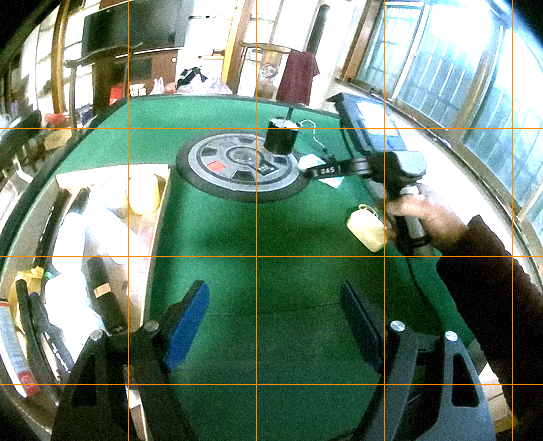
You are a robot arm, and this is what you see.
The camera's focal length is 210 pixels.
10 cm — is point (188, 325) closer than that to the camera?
yes

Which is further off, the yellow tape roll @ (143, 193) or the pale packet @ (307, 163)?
pale packet

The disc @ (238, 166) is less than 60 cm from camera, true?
yes

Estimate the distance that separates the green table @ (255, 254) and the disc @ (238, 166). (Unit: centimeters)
16

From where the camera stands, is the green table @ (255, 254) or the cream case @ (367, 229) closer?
green table

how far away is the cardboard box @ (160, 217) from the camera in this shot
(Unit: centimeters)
19

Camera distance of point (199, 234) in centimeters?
21

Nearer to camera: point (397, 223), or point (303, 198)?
point (397, 223)

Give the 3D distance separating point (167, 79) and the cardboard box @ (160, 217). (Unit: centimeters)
215

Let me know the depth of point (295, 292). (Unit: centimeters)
19

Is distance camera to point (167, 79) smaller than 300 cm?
yes

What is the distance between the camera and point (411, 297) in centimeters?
21

